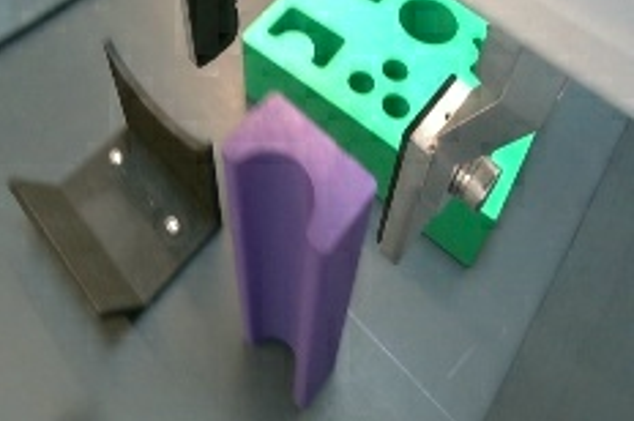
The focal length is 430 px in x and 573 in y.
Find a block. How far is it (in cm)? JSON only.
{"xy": [299, 206], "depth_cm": 19.3}
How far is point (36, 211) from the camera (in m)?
0.30
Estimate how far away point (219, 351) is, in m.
0.30
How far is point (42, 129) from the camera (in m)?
0.39
